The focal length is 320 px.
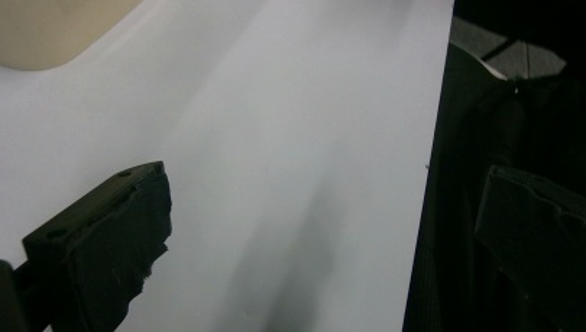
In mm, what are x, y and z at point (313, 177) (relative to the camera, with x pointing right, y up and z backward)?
(12, -7, -184)

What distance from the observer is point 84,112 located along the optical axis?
0.169 m

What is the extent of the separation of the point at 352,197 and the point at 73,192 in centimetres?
14.4

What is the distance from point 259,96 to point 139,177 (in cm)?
13.3

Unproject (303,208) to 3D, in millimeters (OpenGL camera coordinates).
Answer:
(6, -23, -173)

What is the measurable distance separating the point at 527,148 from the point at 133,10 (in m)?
0.297

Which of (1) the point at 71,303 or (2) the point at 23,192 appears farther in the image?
(2) the point at 23,192

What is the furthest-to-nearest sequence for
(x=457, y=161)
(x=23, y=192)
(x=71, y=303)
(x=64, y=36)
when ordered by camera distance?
(x=457, y=161)
(x=64, y=36)
(x=23, y=192)
(x=71, y=303)

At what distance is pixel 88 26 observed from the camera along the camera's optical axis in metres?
0.181

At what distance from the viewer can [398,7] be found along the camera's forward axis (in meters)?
0.286

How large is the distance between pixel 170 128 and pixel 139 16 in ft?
0.302

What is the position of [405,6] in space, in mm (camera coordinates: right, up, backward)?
(105, 148, -290)

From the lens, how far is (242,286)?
148 mm

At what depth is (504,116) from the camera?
0.818ft

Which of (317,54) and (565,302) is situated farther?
(317,54)

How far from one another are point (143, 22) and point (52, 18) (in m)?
0.060

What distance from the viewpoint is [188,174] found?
0.167 metres

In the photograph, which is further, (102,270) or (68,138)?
(68,138)

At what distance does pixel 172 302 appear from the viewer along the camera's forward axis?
0.138m

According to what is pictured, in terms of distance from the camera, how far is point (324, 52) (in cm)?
23.5

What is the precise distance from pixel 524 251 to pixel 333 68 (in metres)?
0.184

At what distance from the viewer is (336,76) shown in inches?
8.91

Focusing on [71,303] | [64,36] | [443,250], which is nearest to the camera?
[71,303]
